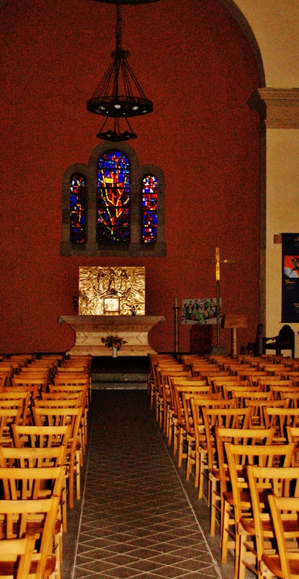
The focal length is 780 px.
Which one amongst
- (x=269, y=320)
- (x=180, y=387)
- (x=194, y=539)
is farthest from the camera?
(x=269, y=320)

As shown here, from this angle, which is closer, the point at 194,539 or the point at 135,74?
the point at 194,539

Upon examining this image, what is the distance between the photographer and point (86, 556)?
507cm

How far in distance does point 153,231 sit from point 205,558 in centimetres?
1523

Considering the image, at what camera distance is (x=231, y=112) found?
19.7 metres

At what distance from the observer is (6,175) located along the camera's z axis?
1934cm

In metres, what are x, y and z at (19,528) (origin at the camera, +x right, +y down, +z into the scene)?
(-0.64, 1.18, 3.91)

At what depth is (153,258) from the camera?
1967cm

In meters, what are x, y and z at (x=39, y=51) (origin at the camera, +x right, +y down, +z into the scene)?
(-2.78, -6.00, 19.45)

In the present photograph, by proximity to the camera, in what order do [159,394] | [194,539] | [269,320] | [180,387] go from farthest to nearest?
[269,320], [159,394], [180,387], [194,539]

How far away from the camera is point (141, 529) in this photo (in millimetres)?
5660

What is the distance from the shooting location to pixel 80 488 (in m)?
6.95

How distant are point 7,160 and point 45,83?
2.18m

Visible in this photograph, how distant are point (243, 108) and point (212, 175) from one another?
1.90m

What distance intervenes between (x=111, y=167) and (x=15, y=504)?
1721 centimetres

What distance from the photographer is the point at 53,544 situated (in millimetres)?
4387

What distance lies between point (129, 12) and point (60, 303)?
24.9ft

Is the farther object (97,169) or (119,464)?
(97,169)

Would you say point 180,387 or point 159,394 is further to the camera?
point 159,394

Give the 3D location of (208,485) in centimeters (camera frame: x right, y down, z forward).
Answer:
(47, 156, 629)

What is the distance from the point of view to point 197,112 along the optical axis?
1971 cm

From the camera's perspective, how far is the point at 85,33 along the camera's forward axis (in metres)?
19.6

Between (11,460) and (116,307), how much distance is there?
12.2 meters
